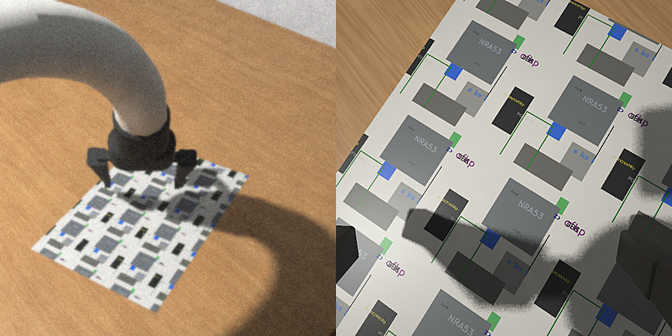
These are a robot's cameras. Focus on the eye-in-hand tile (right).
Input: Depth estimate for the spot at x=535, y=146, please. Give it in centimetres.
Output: 12.3
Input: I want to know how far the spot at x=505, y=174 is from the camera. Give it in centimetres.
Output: 12.1
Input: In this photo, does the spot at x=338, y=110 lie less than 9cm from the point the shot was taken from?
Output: no
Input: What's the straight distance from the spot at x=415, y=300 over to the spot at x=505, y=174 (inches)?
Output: 2.9
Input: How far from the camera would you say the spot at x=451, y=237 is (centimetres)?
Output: 11.6
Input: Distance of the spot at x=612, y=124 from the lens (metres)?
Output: 0.124
